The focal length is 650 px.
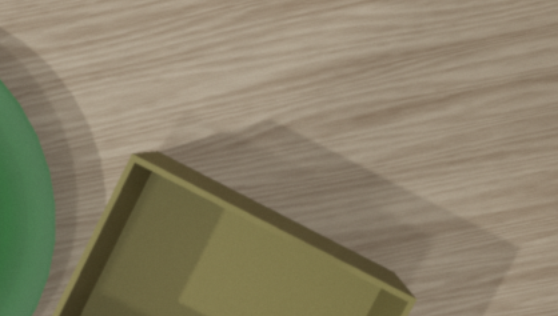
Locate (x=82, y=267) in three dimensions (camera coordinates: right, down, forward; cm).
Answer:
(-8.2, 4.6, 26.9)

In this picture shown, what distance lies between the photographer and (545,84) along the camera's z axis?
0.321 m

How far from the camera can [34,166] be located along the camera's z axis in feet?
1.000

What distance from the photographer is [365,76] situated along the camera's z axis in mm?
321

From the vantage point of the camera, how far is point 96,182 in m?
0.323

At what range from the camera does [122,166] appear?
323mm

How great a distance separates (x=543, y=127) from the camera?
0.321 meters

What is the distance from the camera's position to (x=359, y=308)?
0.321 meters

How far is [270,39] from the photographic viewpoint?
0.321 metres

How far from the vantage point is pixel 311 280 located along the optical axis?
32.1 centimetres
